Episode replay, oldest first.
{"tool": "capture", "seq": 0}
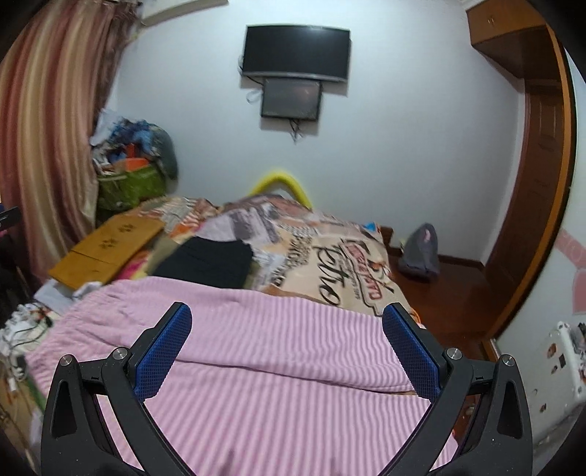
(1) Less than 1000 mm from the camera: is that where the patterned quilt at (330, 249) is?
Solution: yes
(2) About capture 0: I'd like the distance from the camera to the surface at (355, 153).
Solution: about 1461 mm
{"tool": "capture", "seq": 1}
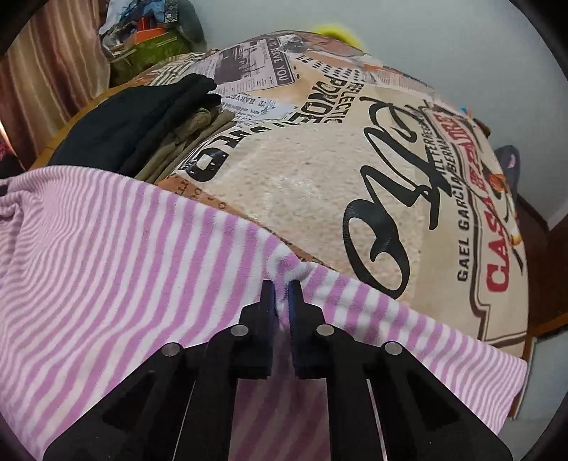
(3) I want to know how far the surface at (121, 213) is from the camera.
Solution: about 133 mm
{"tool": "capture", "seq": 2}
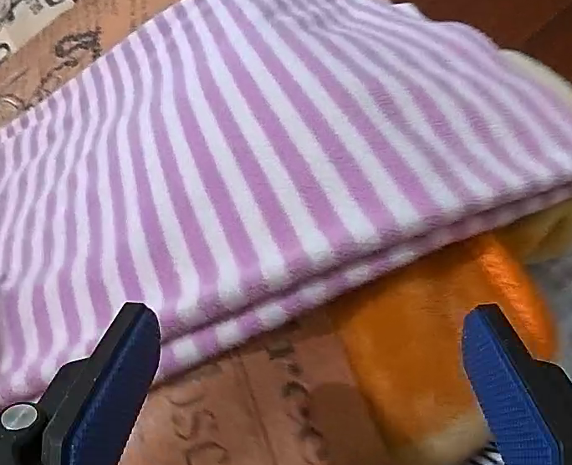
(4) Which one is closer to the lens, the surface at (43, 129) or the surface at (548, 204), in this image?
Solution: the surface at (548, 204)
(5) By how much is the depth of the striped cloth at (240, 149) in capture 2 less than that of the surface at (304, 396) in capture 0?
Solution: 68 mm
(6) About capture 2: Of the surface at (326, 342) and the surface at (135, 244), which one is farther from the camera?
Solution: the surface at (135, 244)
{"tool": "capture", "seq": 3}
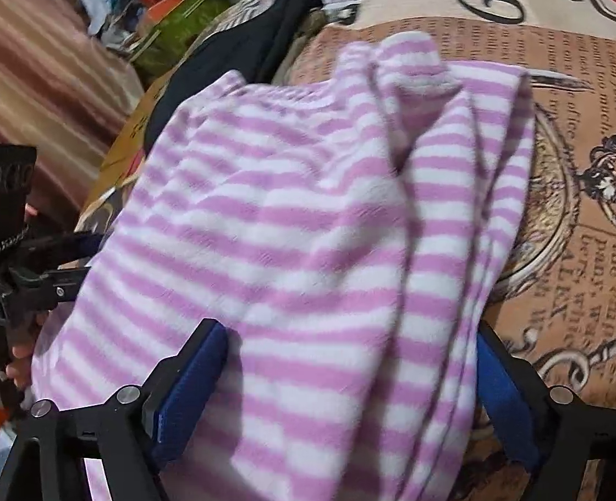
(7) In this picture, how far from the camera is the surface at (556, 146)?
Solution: about 135 mm
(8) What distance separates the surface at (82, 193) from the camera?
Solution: about 1422 mm
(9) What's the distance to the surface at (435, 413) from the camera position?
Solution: about 89 mm
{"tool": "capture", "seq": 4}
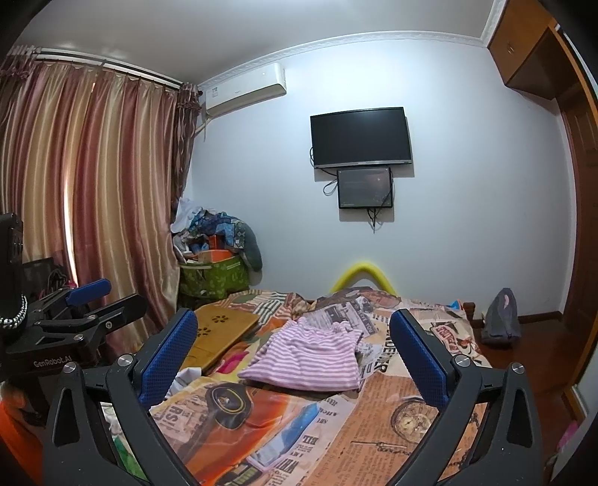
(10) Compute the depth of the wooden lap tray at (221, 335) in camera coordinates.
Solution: about 871 mm
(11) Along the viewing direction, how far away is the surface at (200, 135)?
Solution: about 2102 mm
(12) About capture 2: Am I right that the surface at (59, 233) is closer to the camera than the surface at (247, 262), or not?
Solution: no
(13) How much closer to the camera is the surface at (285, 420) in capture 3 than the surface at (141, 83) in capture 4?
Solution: 1293 mm
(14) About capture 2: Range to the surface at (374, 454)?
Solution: about 141 mm
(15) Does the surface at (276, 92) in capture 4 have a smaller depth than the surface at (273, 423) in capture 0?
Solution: no
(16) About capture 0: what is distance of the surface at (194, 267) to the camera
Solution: about 522 mm
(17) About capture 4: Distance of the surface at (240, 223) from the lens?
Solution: about 1858 mm
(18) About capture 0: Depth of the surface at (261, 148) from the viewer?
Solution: about 1531 mm
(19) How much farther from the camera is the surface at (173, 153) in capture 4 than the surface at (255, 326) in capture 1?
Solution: 1837 mm
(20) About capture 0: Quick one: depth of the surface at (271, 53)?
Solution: about 1118 mm
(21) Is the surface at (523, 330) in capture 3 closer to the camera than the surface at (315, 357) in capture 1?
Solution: no
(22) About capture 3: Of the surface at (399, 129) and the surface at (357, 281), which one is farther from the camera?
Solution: the surface at (399, 129)
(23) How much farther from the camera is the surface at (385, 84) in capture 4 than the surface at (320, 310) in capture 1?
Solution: 1253 mm
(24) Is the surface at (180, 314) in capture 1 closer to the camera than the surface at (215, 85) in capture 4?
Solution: yes
